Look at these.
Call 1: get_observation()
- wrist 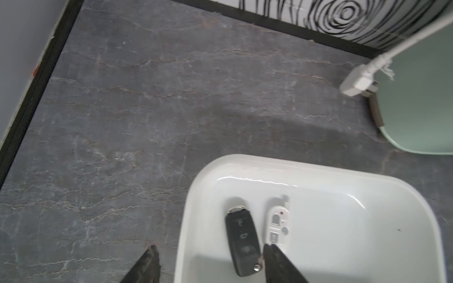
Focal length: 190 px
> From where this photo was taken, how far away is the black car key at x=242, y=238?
around 8.2 inches
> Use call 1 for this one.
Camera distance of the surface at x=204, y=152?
around 9.6 inches
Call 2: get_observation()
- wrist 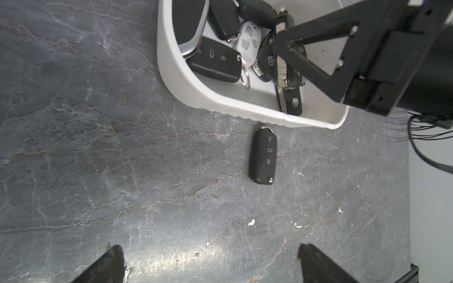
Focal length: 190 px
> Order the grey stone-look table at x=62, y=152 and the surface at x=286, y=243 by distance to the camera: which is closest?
the grey stone-look table at x=62, y=152
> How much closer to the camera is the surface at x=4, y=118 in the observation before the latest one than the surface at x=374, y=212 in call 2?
8.7 inches
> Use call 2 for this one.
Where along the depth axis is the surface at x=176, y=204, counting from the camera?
around 7.1 inches
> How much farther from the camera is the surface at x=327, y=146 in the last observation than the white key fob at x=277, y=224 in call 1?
4.4 inches
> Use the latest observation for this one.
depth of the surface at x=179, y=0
around 6.6 inches
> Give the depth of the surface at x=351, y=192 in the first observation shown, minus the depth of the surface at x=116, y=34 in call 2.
3.6 inches
